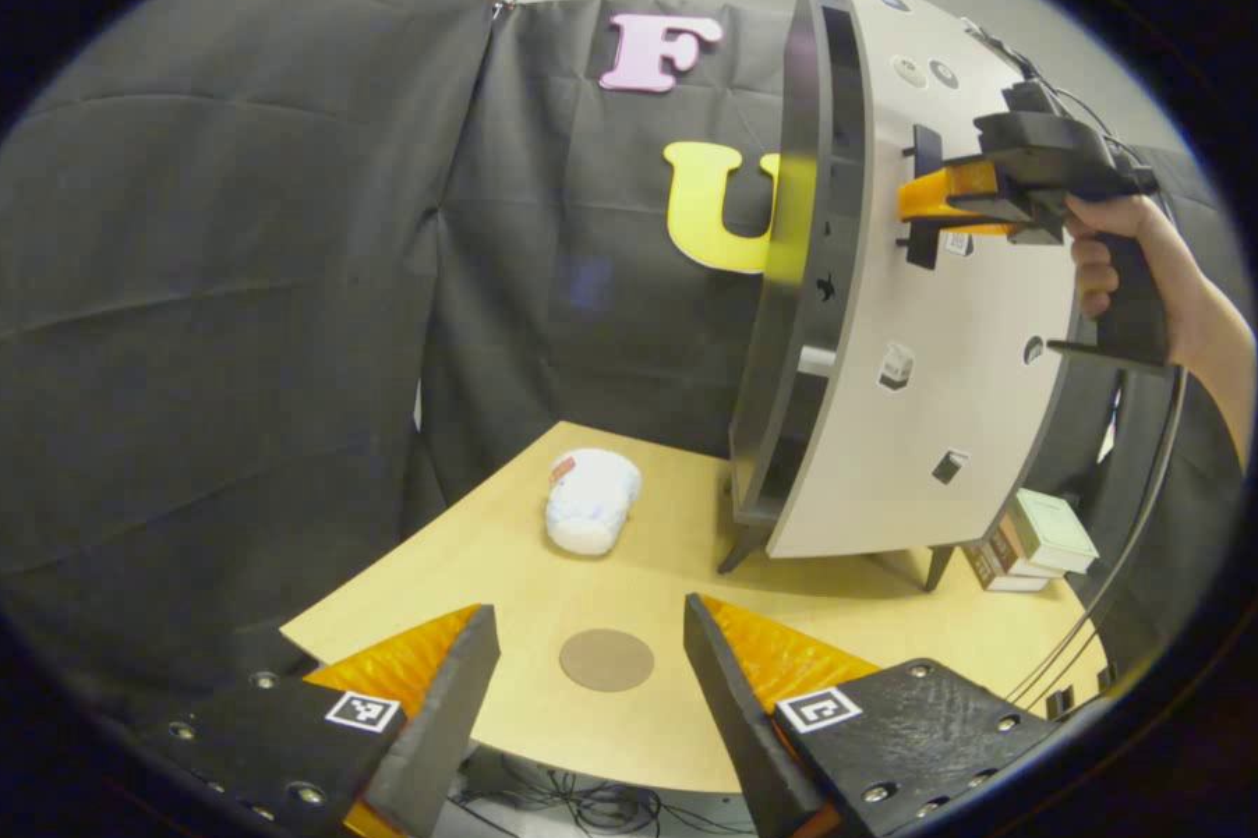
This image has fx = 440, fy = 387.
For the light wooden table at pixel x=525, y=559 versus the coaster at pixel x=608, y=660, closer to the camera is the coaster.
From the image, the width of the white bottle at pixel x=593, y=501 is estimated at 12 cm.
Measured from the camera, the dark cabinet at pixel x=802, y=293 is 42 cm away.
